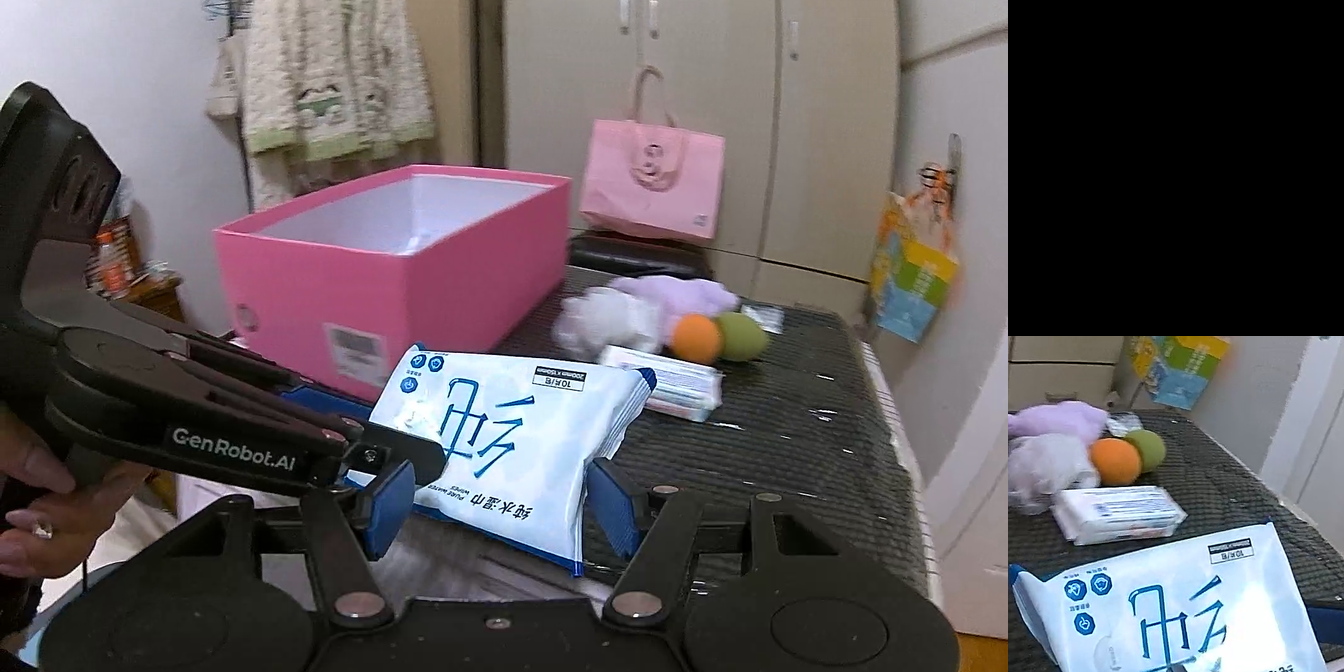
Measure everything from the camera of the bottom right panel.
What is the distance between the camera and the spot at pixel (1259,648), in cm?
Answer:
about 17.5 cm
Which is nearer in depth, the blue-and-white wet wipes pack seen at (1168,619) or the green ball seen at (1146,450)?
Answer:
the blue-and-white wet wipes pack
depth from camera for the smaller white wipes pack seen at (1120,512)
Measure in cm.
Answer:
about 32.1 cm
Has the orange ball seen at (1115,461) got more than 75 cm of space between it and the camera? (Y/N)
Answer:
N
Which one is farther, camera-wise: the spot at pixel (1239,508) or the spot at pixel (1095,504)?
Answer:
the spot at pixel (1239,508)
